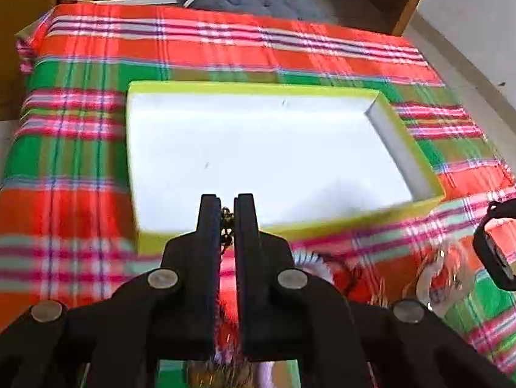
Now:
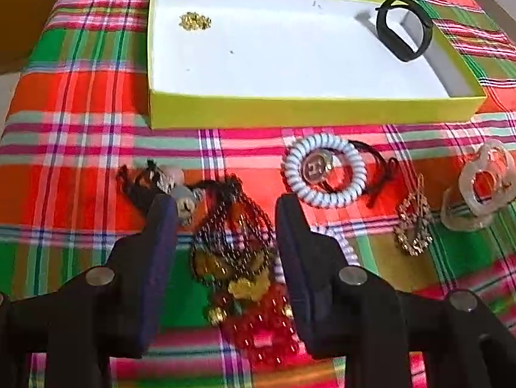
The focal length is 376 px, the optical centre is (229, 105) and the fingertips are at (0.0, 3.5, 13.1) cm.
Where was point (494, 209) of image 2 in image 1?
[449, 305]
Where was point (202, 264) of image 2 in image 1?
[196, 378]
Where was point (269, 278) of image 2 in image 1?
out of view
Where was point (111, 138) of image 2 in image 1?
[101, 264]
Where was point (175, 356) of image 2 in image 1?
out of view
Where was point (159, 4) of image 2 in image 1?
[135, 116]
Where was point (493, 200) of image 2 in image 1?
[447, 299]
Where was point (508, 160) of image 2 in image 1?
[462, 254]
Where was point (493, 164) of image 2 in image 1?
[449, 261]
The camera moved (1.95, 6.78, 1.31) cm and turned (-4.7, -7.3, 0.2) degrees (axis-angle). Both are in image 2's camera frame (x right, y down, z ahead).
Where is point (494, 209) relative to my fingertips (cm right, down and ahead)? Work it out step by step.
Same point in image 1: (449, 305)
Lens distortion: too large to triangulate
Estimated depth ≈ 19.5 cm
Right of the camera ≈ 17.4 cm
Down from the camera ≈ 6.8 cm
Offset = (right, down, depth) - fingertips = (17.4, 6.8, 19.5) - (0.0, 3.5, 13.1) = (17.4, 3.3, 6.4) cm
Between the fingers? no
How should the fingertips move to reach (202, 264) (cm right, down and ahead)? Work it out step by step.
Same point in image 1: (196, 378)
Lens distortion: too large to triangulate
Estimated depth ≈ 18.7 cm
Right of the camera ≈ -1.4 cm
Down from the camera ≈ 8.4 cm
Offset = (right, down, depth) - fingertips = (-1.4, 8.4, 18.7) - (0.0, 3.5, 13.1) = (-1.4, 4.9, 5.6) cm
Between the fingers? no
